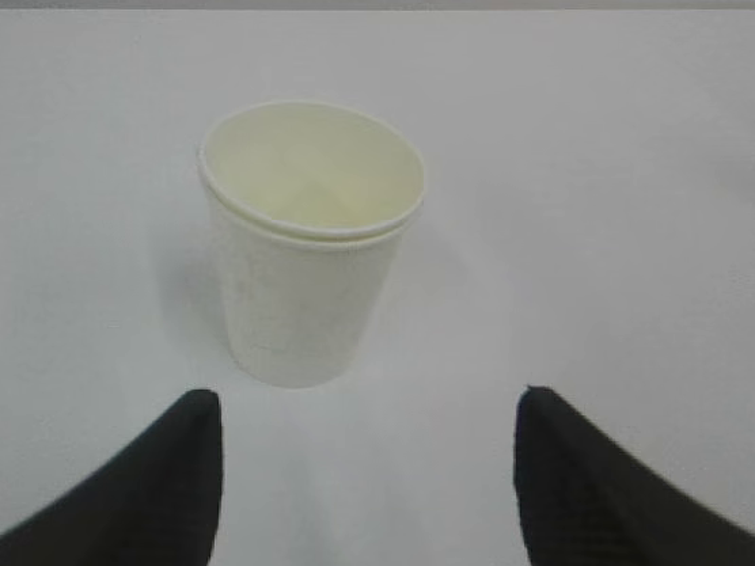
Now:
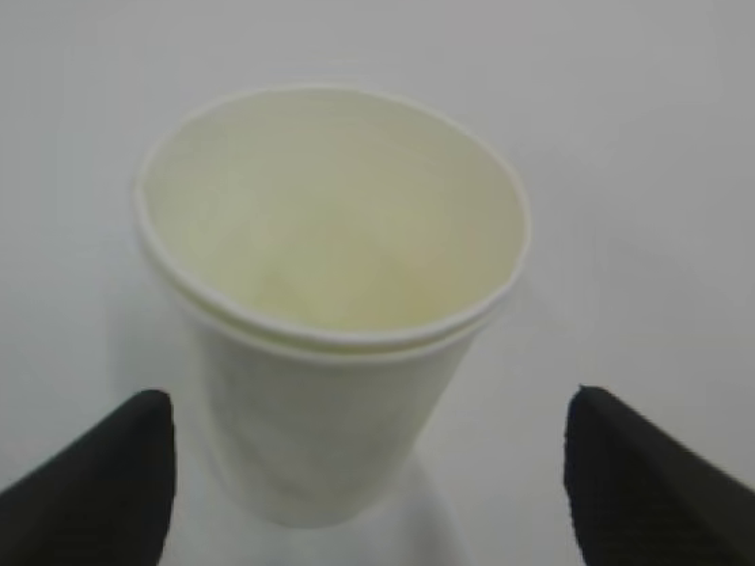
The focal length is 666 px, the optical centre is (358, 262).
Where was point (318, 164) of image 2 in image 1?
[305, 149]
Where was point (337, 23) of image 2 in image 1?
[327, 57]
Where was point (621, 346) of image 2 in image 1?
[515, 292]
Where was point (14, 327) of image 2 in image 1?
[92, 260]
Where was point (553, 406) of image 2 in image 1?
[461, 326]
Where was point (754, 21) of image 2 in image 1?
[666, 66]
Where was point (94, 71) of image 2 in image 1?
[138, 87]
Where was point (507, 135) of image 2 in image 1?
[452, 147]
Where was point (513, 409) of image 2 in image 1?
[434, 326]
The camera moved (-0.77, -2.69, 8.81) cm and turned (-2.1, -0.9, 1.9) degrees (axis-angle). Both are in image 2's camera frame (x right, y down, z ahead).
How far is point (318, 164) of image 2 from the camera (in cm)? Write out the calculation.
In image 1: (305, 149)
Lens distortion: small
Corrected for the turn = (305, 149) rotated by (2.1, 0.9, -1.9) degrees = (311, 126)
Shift in y = 126 - 164 = -38 px
Pixels from centre = 126 - 262 = -136 px
Depth = (focal length · move down - pixels from centre · move ahead) / shift = (666 · (-2.69) - (-136) · 8.81) / (-38) = (-1791.54 - (-1198.16)) / (-38) = -593.38 / (-38) = 15.6 cm
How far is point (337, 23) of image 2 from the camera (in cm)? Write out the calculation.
In image 1: (327, 57)
Lens distortion: small
Corrected for the turn = (327, 57) rotated by (2.1, 0.9, -1.9) degrees = (330, 31)
Shift in y = 31 - 23 = 8 px, too small to triangulate
Estimated depth ≈ 35.6 cm
